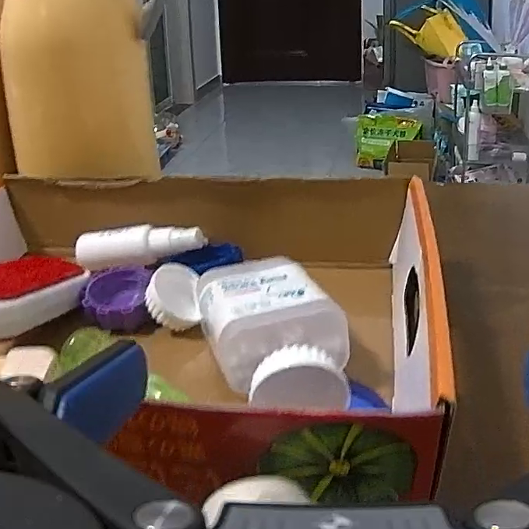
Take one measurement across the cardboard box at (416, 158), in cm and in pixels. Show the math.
Real size: about 18.0 cm
Endpoints: (386, 155), (434, 161)
Size in pixels = sqrt((434 - 386)^2 + (161 - 155)^2) = 48 px
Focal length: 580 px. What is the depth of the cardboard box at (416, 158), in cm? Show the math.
Distance from the camera = focal length * real size / size in pixels = 580 * 18.0 / 48 = 217.5 cm
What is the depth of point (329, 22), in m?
4.390
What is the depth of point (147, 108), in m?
0.505
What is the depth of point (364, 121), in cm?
273.8
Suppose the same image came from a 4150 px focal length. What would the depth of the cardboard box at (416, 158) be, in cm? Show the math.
Distance from the camera = focal length * real size / size in pixels = 4150 * 18.0 / 48 = 1556.2 cm
